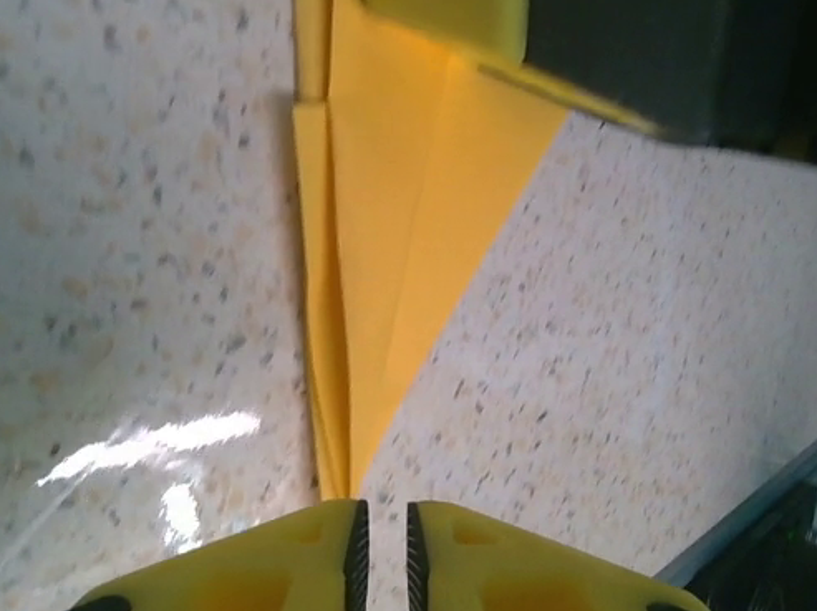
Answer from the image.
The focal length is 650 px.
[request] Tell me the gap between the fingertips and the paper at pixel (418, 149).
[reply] around 8.8 centimetres
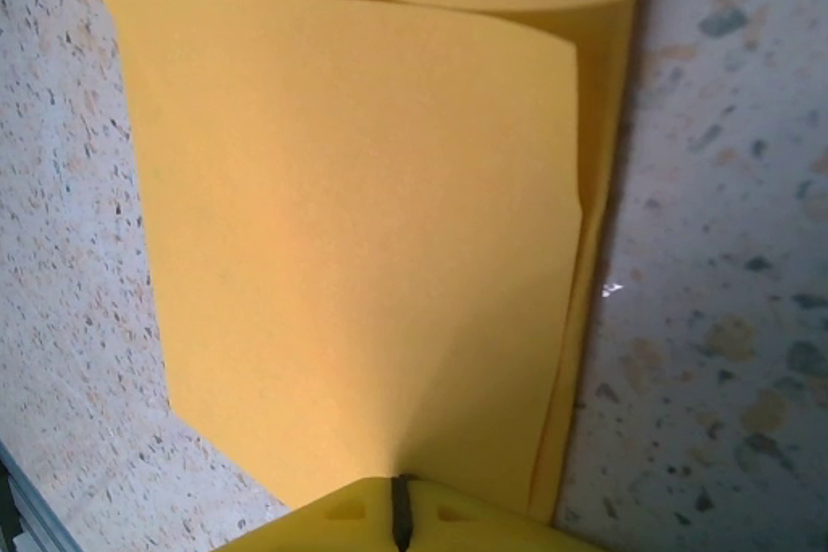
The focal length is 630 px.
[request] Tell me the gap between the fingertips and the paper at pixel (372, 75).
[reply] around 6.2 centimetres
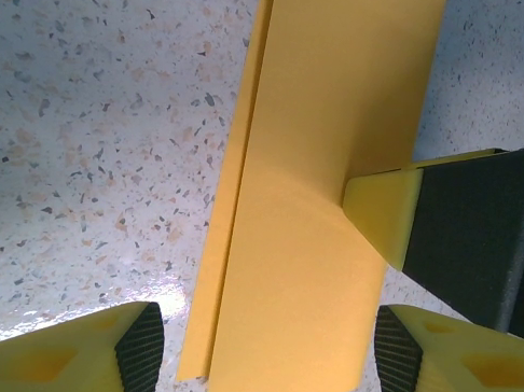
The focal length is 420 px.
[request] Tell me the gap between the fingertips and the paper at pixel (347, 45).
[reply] around 12.7 centimetres
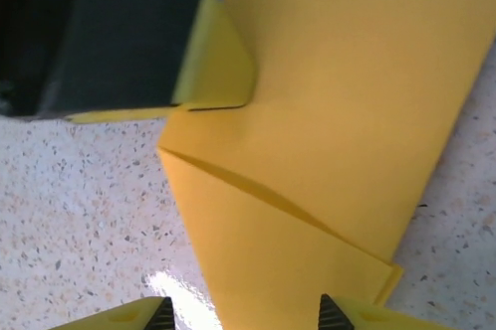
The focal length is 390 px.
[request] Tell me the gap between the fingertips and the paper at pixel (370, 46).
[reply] around 10.2 centimetres
